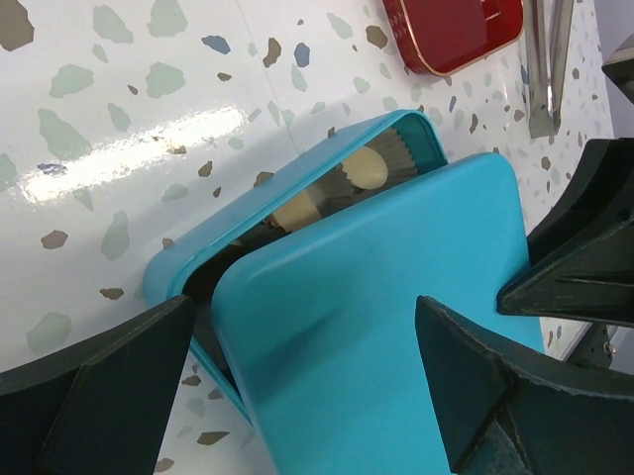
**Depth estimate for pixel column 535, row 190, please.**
around 42.1 cm

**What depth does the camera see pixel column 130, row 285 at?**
around 19.4 cm

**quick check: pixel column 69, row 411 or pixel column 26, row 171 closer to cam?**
pixel column 69, row 411

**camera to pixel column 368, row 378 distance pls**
around 18.3 cm

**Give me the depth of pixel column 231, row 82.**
around 22.1 cm

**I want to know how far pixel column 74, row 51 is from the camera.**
around 17.8 cm

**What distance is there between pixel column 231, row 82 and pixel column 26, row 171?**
around 11.2 cm

